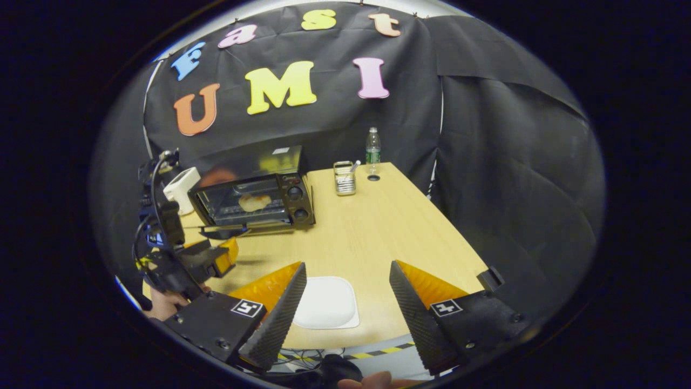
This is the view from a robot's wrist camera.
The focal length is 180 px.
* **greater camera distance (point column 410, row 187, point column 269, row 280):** point column 410, row 187
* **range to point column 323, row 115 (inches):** 30.4
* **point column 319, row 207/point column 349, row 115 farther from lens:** point column 349, row 115
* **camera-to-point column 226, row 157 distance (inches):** 28.9
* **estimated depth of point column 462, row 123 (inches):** 28.4
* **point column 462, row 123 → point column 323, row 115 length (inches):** 30.5
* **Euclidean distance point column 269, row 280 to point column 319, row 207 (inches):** 17.7
